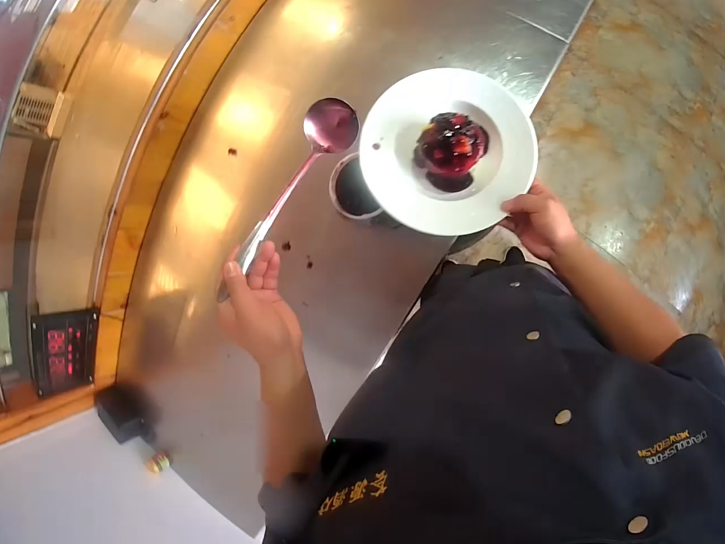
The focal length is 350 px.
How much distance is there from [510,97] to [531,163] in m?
0.10

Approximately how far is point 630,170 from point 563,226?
4.313ft

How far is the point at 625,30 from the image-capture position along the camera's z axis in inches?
39.60

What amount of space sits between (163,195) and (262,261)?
34.51 inches

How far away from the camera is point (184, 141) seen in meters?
0.95

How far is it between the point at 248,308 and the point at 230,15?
3.211 ft

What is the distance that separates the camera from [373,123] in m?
0.48

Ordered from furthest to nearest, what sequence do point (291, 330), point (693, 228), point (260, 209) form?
point (693, 228) > point (260, 209) > point (291, 330)

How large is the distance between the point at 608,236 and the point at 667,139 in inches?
24.95

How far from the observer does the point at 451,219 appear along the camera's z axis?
465 mm

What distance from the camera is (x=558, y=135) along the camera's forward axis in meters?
1.32

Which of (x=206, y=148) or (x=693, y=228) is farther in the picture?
(x=693, y=228)

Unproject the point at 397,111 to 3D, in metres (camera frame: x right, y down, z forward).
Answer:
(0.048, -0.238, 0.471)

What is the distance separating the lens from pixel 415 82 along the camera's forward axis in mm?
453

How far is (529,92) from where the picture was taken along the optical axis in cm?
64.2

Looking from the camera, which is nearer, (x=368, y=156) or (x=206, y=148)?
(x=368, y=156)

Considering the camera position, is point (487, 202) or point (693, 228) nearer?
point (487, 202)

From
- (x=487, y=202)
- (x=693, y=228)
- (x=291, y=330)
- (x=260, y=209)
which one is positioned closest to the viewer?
(x=291, y=330)

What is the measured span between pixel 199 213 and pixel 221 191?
109 millimetres

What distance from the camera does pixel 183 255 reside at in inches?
39.22

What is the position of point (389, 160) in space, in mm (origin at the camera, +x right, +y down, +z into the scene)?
(37, -164, 486)

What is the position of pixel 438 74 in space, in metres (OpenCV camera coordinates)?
(0.106, -0.292, 0.441)

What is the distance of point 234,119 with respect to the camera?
0.89m
